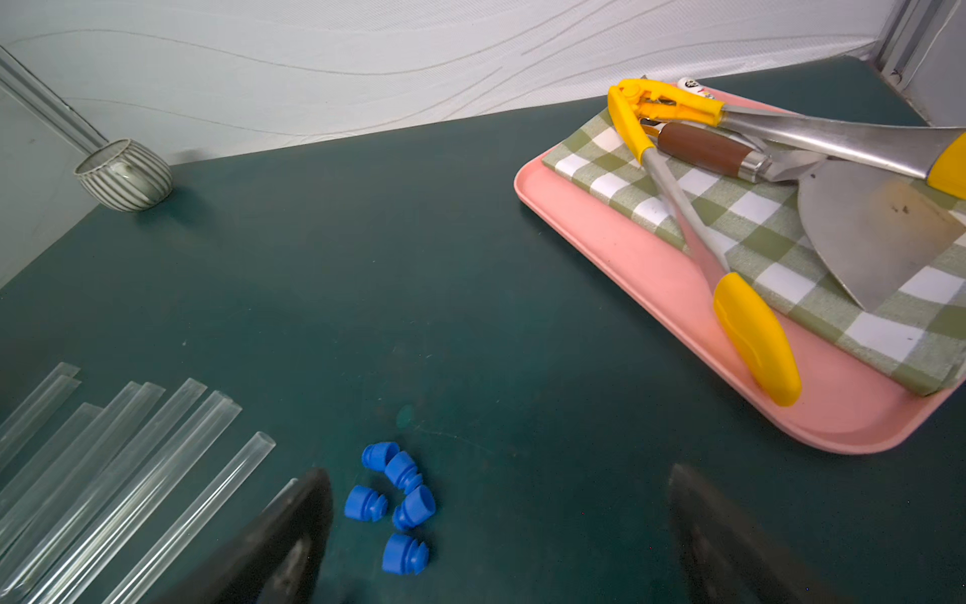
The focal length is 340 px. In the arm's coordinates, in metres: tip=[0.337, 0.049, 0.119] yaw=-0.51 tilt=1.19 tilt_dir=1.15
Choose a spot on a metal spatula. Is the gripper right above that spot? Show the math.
Metal spatula: pixel (878, 235)
Spot straight below the gripper: (542, 544)
Offset right in the picture ≈ 0.220 m
Offset up in the picture ≈ 0.138 m
Picture right, in the arm's axes = (cos(yaw), sin(yaw)) = (cos(-0.51), sin(-0.51)) = (0.873, -0.488)
Picture up, in the arm's axes = (-sin(yaw), cos(yaw)) = (0.488, 0.873)
Move = offset right · picture right + offset up · picture up = 0.220 · (0.873, -0.488) + 0.138 · (0.488, 0.873) = (0.259, 0.013) m
New position = tip + move = (0.337, 0.049) + (0.259, 0.013) = (0.596, 0.062) m
Length of the move = √(0.259² + 0.013²) = 0.259 m
Lined up (within 0.02 m)? 0.259 ≥ 0.02, so no
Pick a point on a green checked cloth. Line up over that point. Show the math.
Green checked cloth: pixel (732, 209)
Spot straight below the gripper: (542, 544)
Offset right in the picture ≈ 0.161 m
Offset up in the picture ≈ 0.190 m
Picture right, in the arm's axes = (cos(yaw), sin(yaw)) = (cos(-0.51), sin(-0.51)) = (0.873, -0.488)
Picture up, in the arm's axes = (-sin(yaw), cos(yaw)) = (0.488, 0.873)
Move = offset right · picture right + offset up · picture up = 0.161 · (0.873, -0.488) + 0.190 · (0.488, 0.873) = (0.233, 0.087) m
New position = tip + move = (0.337, 0.049) + (0.233, 0.087) = (0.570, 0.136) m
Length of the move = √(0.233² + 0.087²) = 0.249 m
Already lined up (within 0.02 m)? 0.249 ≥ 0.02, so no
